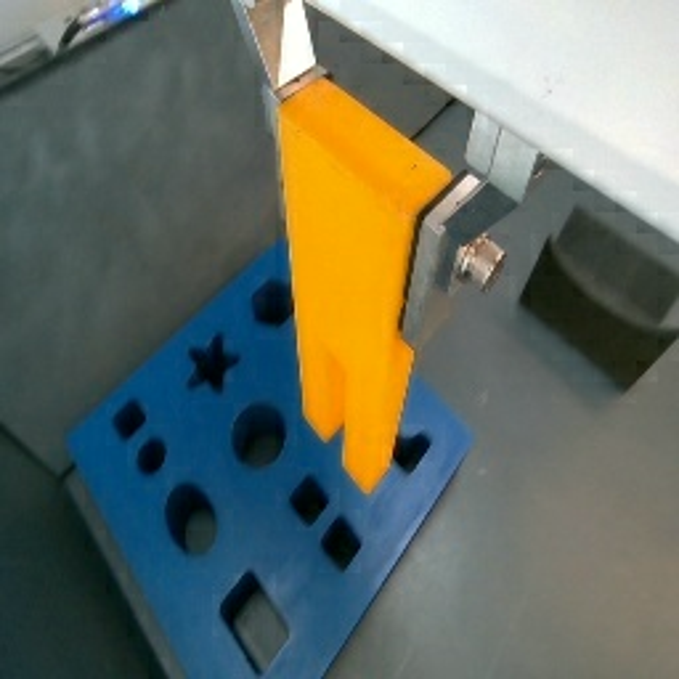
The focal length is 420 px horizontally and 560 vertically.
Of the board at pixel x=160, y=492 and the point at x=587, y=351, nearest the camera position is the board at pixel x=160, y=492.
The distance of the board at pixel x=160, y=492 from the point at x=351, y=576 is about 15 cm.
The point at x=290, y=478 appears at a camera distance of 31 cm.
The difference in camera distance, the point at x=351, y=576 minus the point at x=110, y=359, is -9 cm.
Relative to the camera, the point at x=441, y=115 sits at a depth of 58 cm.
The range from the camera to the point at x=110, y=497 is 30 cm.
